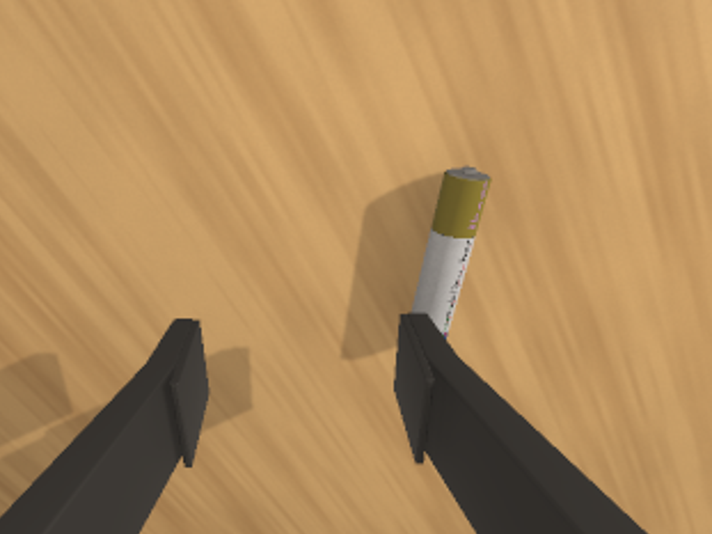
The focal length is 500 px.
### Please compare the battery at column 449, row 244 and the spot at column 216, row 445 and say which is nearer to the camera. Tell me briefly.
The battery at column 449, row 244 is nearer the lens.

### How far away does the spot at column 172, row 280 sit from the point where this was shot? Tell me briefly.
About 13.0 cm.

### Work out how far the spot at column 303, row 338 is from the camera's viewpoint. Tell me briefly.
It's about 14.1 cm away.

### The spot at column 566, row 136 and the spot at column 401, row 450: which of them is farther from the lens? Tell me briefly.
It would be the spot at column 401, row 450.

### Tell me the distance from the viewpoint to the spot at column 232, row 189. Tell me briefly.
It's about 12.2 cm away.

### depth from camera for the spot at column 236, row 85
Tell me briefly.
Roughly 11.3 cm from the viewpoint.

